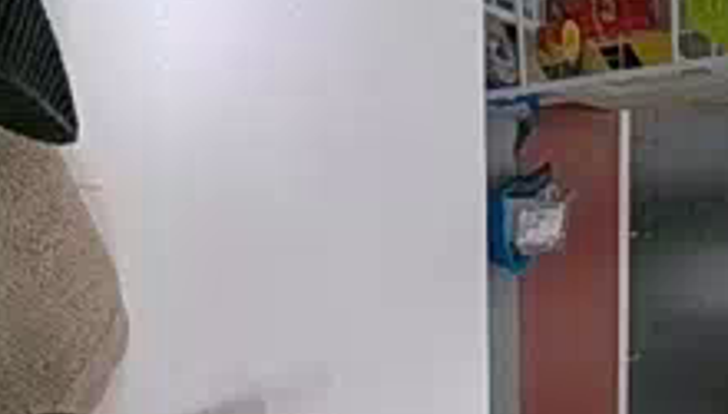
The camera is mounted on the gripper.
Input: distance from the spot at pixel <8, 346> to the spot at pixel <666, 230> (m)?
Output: 3.48 m
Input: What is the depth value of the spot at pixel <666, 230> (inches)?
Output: 132 in
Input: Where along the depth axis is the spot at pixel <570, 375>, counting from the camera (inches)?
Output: 100 in
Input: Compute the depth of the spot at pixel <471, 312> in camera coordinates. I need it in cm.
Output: 41 cm
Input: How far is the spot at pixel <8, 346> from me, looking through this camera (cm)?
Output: 21 cm
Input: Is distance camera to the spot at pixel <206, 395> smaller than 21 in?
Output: yes
